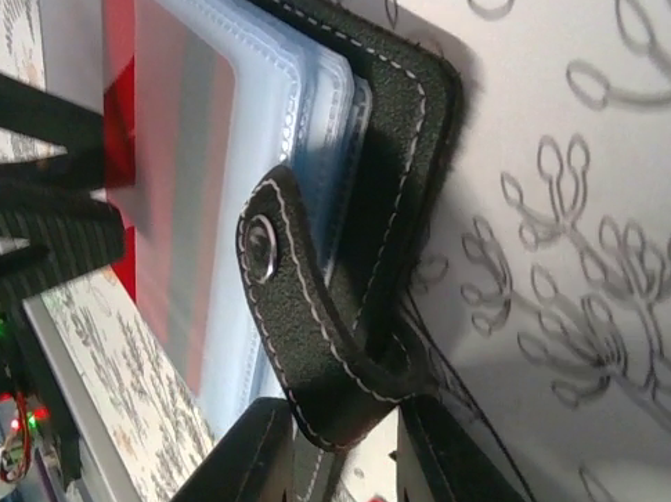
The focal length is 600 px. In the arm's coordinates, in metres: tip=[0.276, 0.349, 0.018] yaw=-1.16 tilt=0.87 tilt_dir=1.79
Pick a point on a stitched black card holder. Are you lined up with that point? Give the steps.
Stitched black card holder: at (345, 351)
Spot straight below the gripper: (353, 426)
Offset right in the image ≈ 0.007 m
Offset up in the image ≈ 0.019 m
Image right, in the arm's axes = (cos(yaw), sin(yaw)) = (cos(-1.16), sin(-1.16)) = (0.399, -0.917)
Image up, in the arm's axes = (-sin(yaw), cos(yaw)) = (0.917, 0.399)
Move = offset right × image right + offset up × image up = 0.007 × (0.399, -0.917) + 0.019 × (0.917, 0.399) = (0.020, 0.001) m
Goal = tip + move = (0.276, 0.349) + (0.020, 0.001) = (0.296, 0.350) m
Distance to move = √(0.020² + 0.001²) = 0.02002 m
Lined up (within 0.02 m)? 0.02002 ≥ 0.02, so no
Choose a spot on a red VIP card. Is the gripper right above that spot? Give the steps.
Red VIP card: at (169, 75)
Spot straight below the gripper: (353, 426)
Offset right in the image ≈ -0.050 m
Offset up in the image ≈ 0.052 m
Image right, in the arm's axes = (cos(yaw), sin(yaw)) = (cos(-1.16), sin(-1.16)) = (0.399, -0.917)
Image up, in the arm's axes = (-sin(yaw), cos(yaw)) = (0.917, 0.399)
Move = offset right × image right + offset up × image up = -0.050 × (0.399, -0.917) + 0.052 × (0.917, 0.399) = (0.028, 0.067) m
Goal = tip + move = (0.276, 0.349) + (0.028, 0.067) = (0.304, 0.416) m
Distance to move = √(0.028² + 0.067²) = 0.073 m
Lined up (within 0.02 m)? 0.073 ≥ 0.02, so no
